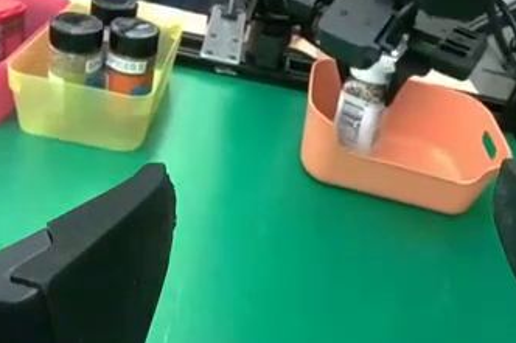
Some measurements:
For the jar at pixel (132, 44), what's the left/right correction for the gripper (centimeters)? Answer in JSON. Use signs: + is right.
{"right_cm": -14.8}
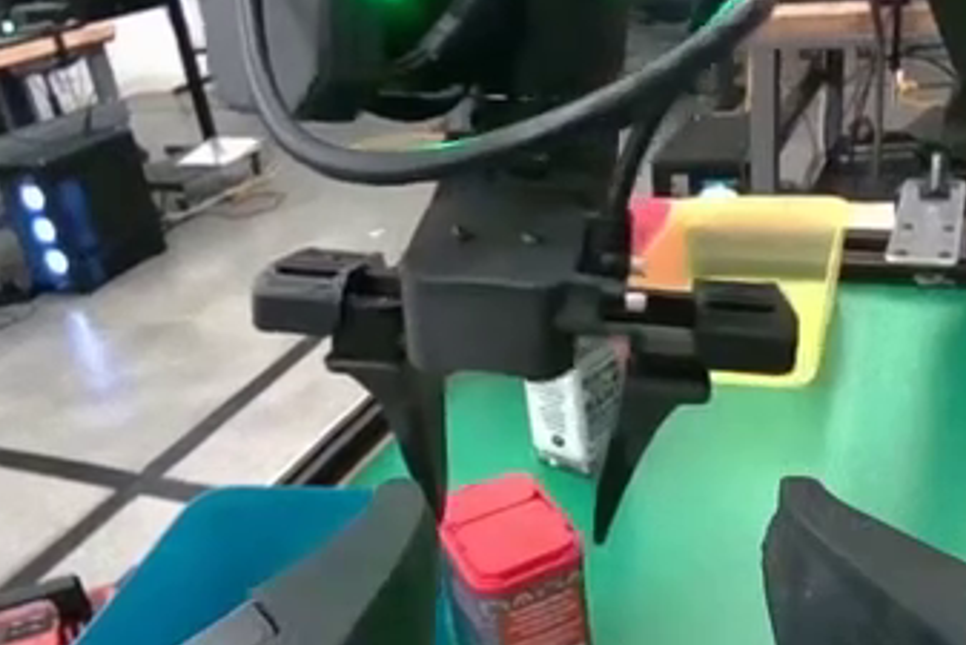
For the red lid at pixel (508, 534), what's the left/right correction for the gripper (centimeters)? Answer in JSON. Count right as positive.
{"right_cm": -1.3}
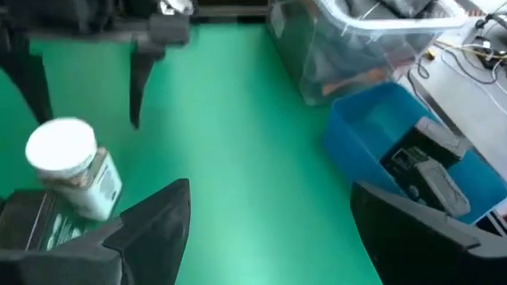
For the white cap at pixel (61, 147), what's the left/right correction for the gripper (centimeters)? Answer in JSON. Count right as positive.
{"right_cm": -14.8}
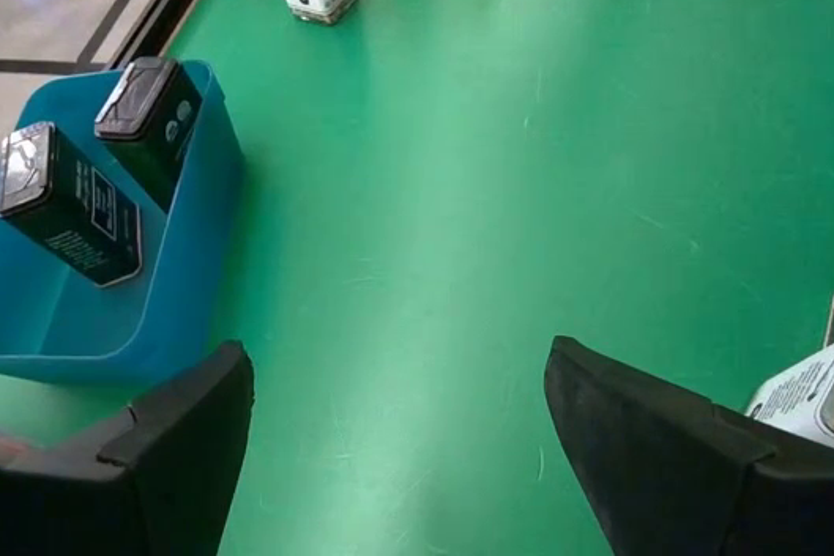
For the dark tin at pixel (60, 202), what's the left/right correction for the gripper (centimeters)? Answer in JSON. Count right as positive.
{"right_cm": -16.1}
